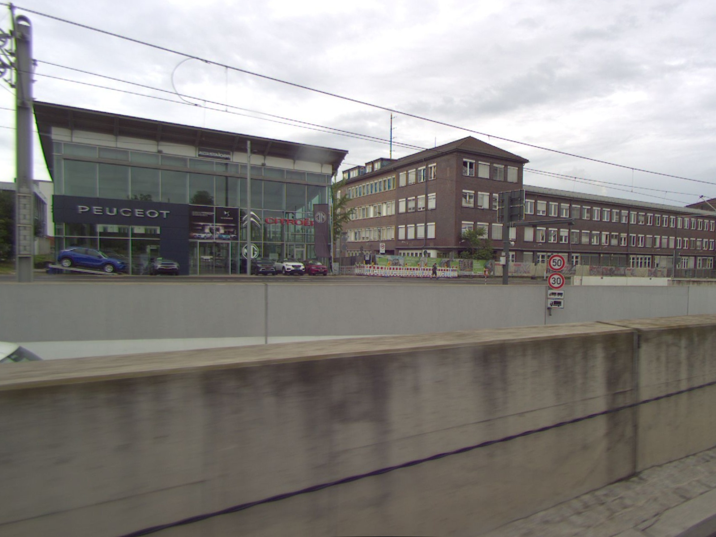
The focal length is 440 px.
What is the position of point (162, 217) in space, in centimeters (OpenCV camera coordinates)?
(-1664, -423, 3906)

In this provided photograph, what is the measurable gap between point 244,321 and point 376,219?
62.9m

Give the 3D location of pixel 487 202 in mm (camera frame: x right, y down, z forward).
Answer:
(17339, -8447, 57789)

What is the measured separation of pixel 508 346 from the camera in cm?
1523

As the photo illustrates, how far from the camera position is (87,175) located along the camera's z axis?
4099 centimetres

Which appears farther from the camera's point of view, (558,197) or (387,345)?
(558,197)

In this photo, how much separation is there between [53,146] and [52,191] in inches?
132

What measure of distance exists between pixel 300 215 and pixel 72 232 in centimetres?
1882

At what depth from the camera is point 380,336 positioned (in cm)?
1278

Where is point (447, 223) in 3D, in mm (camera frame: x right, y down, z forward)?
(11546, -5578, 56162)

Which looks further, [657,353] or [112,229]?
[112,229]

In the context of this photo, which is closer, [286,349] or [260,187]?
[286,349]

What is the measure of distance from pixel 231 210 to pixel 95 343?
3339 centimetres

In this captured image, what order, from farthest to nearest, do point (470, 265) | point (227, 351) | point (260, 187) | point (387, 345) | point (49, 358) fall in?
point (470, 265)
point (260, 187)
point (387, 345)
point (227, 351)
point (49, 358)

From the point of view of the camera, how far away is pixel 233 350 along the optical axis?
1093cm

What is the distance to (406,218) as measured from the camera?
6430 centimetres

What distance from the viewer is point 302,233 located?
1787 inches

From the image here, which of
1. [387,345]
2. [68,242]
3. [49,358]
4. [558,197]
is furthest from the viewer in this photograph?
[558,197]

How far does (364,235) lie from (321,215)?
3565 centimetres

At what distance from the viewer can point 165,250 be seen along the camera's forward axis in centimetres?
3928

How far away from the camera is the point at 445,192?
5653cm

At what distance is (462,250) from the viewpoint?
53.4 meters

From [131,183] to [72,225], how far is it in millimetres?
5368
